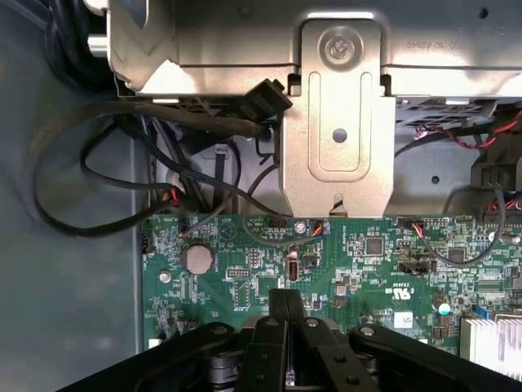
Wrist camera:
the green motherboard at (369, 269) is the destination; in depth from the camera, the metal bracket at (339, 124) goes farther
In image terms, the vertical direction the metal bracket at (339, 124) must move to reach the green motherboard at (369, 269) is down.
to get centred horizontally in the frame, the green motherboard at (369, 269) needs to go left.
